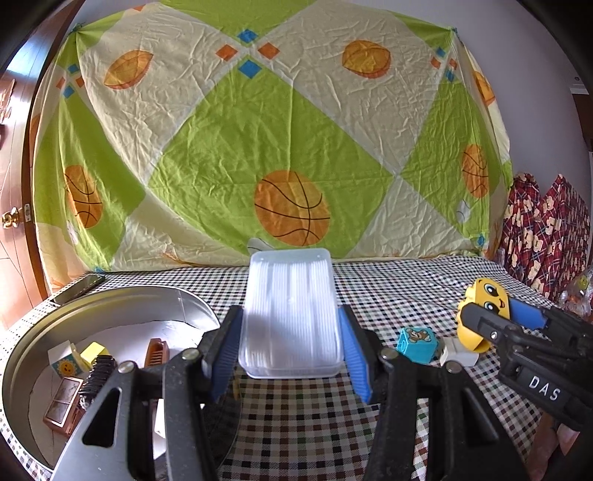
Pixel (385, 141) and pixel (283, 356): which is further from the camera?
pixel (385, 141)
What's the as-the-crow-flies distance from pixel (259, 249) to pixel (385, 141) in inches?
14.6 inches
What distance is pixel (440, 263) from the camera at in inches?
18.9 inches
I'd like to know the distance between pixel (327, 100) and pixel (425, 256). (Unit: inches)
17.7 inches
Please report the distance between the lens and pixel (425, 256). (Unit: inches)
20.6 inches
